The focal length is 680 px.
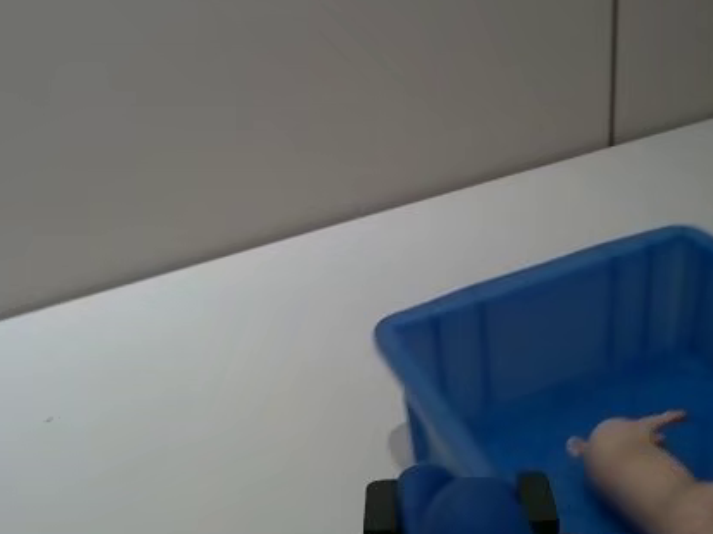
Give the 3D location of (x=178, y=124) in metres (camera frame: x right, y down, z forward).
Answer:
(-0.122, -0.098, 0.484)

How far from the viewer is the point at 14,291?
49.1 cm

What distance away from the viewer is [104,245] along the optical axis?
500mm

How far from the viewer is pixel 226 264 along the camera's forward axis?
0.502m

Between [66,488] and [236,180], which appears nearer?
[66,488]

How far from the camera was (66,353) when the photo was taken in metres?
0.424

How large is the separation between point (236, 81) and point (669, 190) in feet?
1.053

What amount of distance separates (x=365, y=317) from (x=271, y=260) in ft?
0.370

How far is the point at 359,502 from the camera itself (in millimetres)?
297

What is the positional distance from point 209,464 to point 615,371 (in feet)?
0.680

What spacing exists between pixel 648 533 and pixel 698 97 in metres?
0.543

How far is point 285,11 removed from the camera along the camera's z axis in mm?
478

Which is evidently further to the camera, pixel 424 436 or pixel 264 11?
pixel 264 11

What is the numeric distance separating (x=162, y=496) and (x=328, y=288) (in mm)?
176

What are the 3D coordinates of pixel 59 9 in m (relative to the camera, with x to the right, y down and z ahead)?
(-0.177, -0.154, 0.424)

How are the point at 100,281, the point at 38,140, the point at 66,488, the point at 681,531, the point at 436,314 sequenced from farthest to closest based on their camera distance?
1. the point at 100,281
2. the point at 38,140
3. the point at 66,488
4. the point at 436,314
5. the point at 681,531

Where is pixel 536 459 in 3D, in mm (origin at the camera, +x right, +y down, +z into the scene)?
(81, 87, 297)

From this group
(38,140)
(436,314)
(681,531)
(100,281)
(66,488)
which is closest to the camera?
(681,531)

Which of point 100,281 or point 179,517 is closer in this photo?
point 179,517

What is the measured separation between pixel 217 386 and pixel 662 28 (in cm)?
51.5

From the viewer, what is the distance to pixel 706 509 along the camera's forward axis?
23.4 centimetres

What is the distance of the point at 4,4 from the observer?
412mm

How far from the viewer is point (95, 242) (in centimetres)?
49.7
